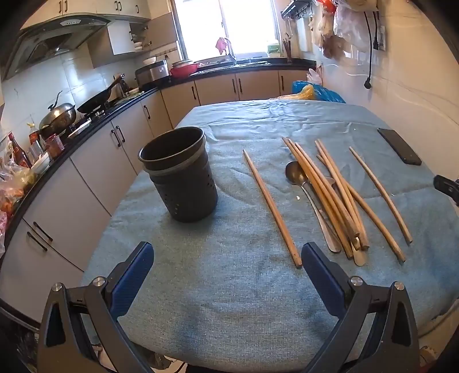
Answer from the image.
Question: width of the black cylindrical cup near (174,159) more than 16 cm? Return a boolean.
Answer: false

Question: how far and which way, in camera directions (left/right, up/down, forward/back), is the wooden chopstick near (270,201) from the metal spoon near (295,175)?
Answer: 4.6 cm to the left, 3.7 cm down, 2.2 cm back

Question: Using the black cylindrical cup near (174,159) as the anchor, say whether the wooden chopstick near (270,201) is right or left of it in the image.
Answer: right

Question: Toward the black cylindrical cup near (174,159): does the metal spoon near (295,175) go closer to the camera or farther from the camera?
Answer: closer

